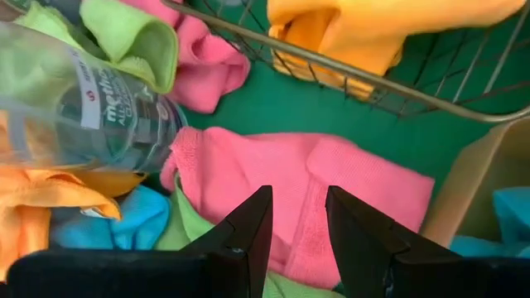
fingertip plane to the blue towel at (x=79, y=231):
10.2 cm
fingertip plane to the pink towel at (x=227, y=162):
13.4 cm
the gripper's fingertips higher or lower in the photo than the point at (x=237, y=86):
lower
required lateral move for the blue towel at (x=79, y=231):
left
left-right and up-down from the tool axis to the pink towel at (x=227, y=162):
left 4.8 cm / down 3.9 cm
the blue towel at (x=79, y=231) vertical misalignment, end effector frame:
down 9.3 cm
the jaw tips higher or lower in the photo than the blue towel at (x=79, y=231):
higher
